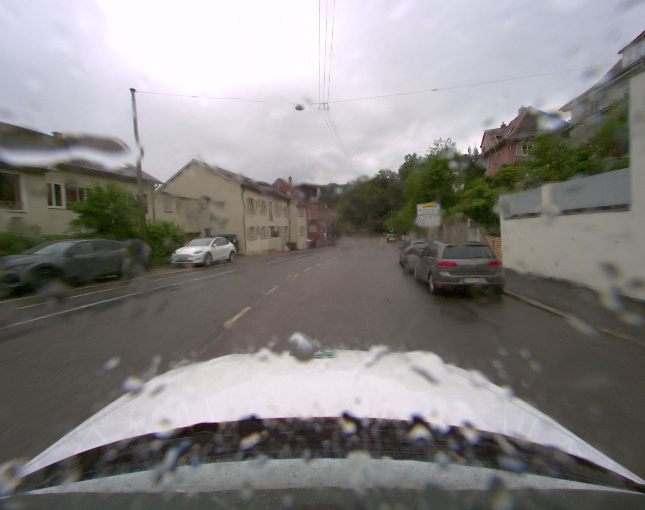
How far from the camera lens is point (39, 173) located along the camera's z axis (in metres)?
13.6

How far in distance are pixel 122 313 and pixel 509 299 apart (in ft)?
28.5

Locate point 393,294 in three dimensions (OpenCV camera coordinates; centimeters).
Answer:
(187, 104, 799)

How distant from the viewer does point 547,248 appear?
955 cm

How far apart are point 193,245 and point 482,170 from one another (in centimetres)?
3636

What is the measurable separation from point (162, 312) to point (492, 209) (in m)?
17.3

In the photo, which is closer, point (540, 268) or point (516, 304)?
point (516, 304)

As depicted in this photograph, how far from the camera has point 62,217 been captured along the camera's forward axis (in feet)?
51.5

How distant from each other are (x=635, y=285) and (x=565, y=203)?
2.92 meters

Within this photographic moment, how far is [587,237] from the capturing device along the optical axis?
7913 mm

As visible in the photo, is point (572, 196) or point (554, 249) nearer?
point (572, 196)

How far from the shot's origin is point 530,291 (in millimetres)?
7569

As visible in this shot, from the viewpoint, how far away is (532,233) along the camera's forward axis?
1030 centimetres

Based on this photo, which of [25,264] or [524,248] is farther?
[524,248]

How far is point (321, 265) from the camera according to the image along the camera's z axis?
16.0m

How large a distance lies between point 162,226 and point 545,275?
1777cm

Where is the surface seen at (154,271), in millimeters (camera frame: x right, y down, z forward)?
(-7734, 727, 13158)

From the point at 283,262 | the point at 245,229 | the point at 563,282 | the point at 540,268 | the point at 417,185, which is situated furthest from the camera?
the point at 417,185

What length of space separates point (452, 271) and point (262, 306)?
481 centimetres

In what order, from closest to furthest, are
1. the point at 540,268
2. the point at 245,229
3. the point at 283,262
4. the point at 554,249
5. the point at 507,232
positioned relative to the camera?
the point at 554,249 → the point at 540,268 → the point at 507,232 → the point at 283,262 → the point at 245,229

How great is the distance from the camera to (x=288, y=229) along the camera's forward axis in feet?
132

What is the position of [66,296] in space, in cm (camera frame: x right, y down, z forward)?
(-687, 109, 761)

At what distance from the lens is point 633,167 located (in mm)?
6545
